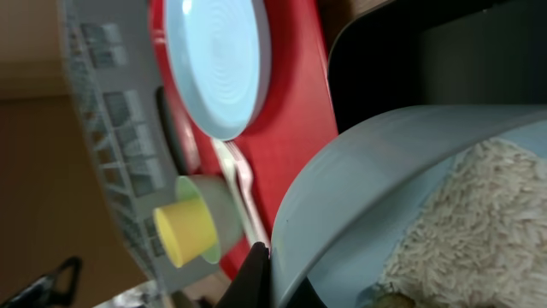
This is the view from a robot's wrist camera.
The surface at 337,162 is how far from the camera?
Depth: 8.1cm.
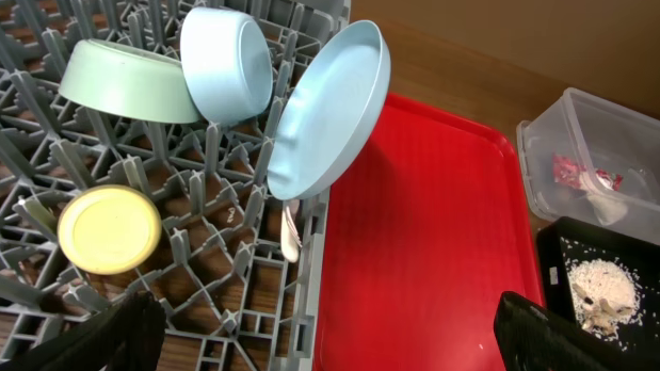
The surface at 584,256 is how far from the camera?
Depth: 51.6cm.
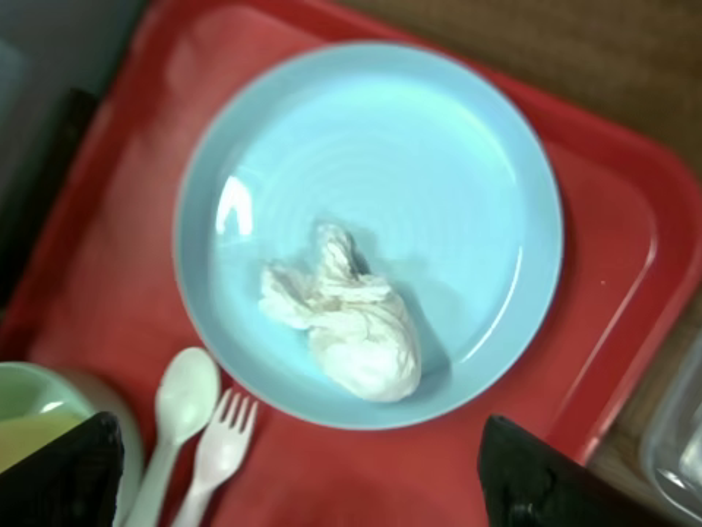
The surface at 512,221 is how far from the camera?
Depth: 23.2cm.
